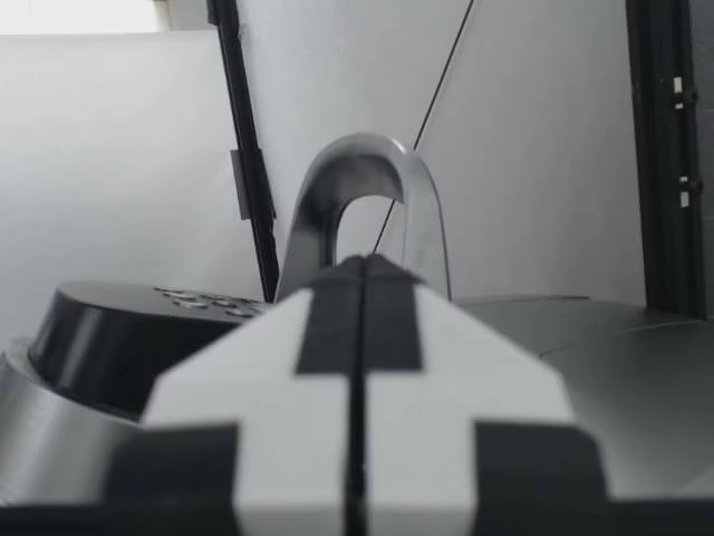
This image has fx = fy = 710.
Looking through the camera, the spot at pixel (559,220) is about 43.7 centimetres away.
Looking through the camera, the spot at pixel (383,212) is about 68.6 centimetres away.
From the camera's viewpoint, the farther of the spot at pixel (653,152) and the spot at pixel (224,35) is the spot at pixel (224,35).
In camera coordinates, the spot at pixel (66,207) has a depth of 82.2 centimetres.
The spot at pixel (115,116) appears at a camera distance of 80.7 centimetres.
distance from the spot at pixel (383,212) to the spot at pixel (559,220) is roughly 26.9 centimetres
